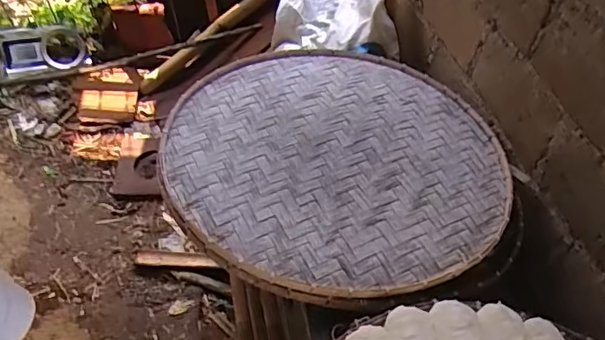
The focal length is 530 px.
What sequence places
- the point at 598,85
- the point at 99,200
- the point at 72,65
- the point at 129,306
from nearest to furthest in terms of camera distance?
the point at 598,85, the point at 129,306, the point at 99,200, the point at 72,65

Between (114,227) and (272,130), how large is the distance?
75.0 cm

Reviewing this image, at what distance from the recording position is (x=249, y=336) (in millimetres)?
1104

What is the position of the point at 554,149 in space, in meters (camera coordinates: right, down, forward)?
(0.504, -0.041, 1.055)

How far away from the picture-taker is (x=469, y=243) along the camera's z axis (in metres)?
0.962

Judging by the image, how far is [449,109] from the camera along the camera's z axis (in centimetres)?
122.1

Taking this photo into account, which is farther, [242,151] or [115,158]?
[115,158]

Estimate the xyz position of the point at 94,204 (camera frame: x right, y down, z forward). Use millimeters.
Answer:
(-642, 106, 1611)

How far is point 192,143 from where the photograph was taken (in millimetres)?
1046

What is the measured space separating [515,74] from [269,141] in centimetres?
55.2

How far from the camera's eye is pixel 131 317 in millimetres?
1410

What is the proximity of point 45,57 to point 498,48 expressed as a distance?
145.7 centimetres

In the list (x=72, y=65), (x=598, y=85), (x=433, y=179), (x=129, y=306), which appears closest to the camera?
(x=598, y=85)

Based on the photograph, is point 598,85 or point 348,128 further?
point 348,128

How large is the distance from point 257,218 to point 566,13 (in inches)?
26.64

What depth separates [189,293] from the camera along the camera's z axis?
1.492m

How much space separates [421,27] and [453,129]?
0.401 metres

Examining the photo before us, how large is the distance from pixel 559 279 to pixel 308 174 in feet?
1.941

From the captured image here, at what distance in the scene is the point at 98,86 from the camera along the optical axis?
5.980 feet

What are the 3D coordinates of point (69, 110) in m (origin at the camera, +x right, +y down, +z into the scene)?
(-0.787, -0.200, 1.761)

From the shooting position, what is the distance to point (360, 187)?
102.1 cm

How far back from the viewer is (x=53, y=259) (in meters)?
1.496
